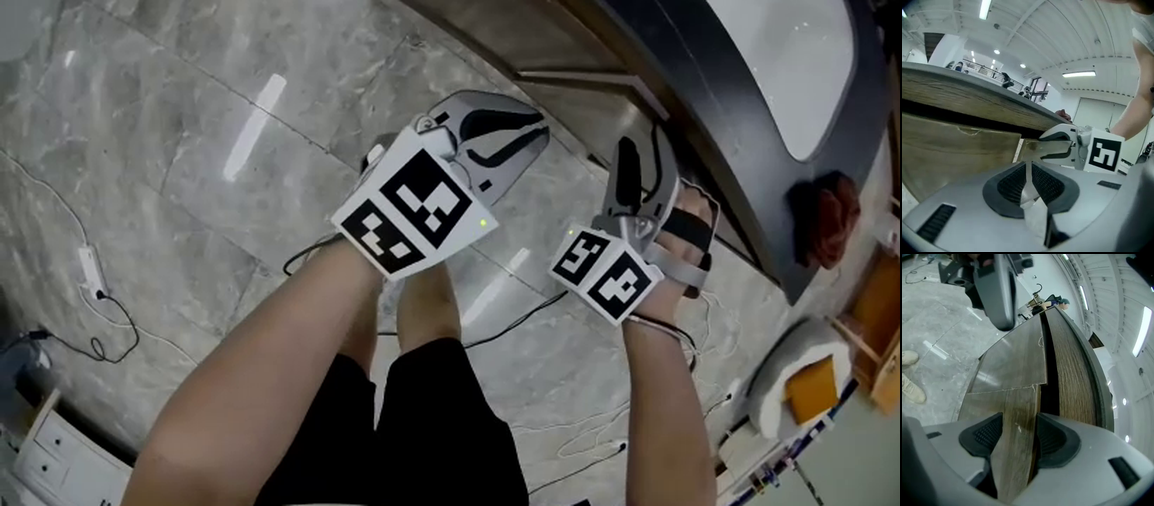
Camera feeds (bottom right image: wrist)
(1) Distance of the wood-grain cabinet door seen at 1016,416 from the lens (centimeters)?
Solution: 11.9 cm
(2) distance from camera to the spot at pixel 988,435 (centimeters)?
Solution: 5.9 cm
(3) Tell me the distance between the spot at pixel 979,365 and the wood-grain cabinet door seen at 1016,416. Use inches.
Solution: 21.0 in
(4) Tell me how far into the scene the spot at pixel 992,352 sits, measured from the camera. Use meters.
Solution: 0.413 m
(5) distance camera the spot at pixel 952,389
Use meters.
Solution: 0.410 m
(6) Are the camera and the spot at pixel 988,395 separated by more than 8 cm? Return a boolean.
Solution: True
